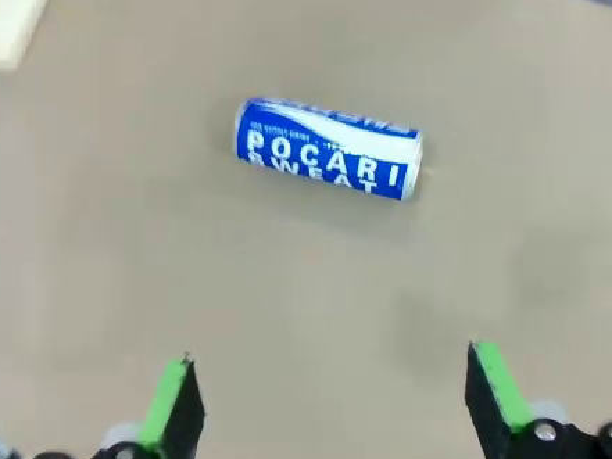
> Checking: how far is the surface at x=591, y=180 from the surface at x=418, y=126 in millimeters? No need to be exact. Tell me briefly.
That's roughly 144 millimetres.
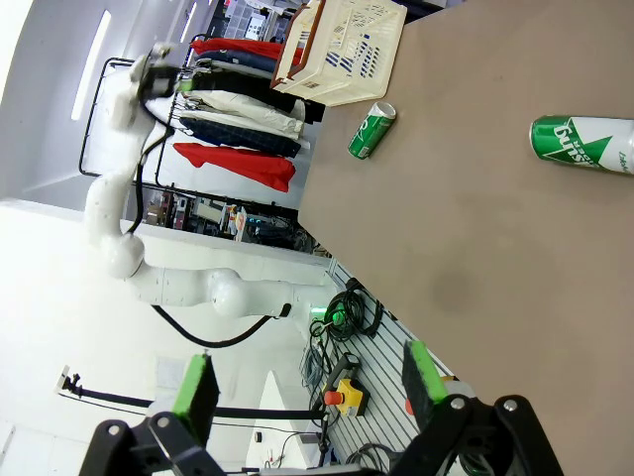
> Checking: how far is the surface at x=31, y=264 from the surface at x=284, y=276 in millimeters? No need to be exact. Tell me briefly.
That's roughly 1654 millimetres.
